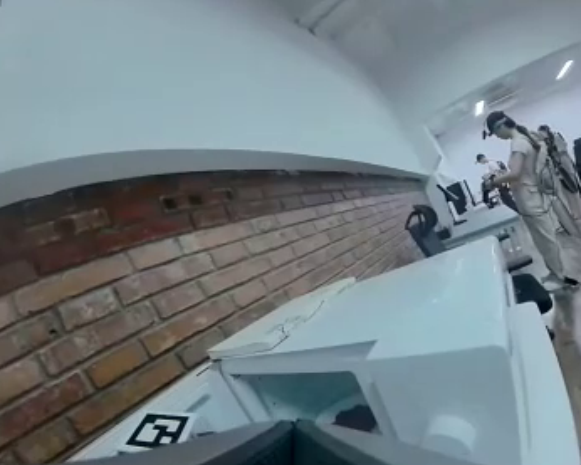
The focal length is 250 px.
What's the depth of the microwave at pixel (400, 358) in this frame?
Looks like 143 millimetres.
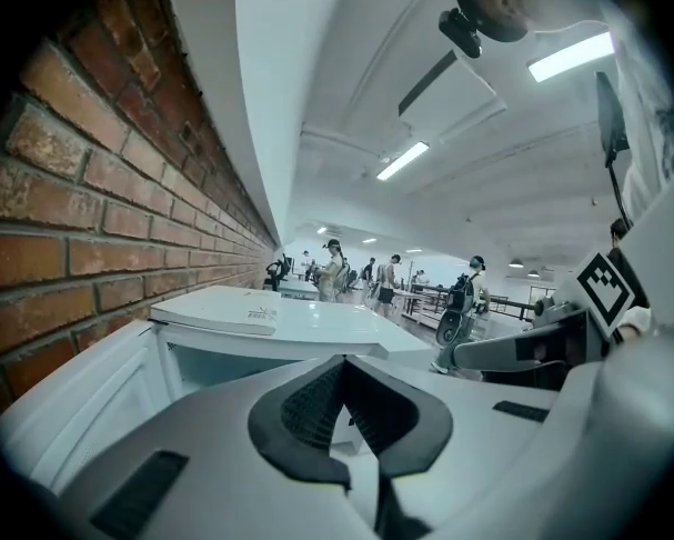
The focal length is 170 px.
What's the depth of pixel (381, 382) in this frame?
Looks like 69 millimetres.
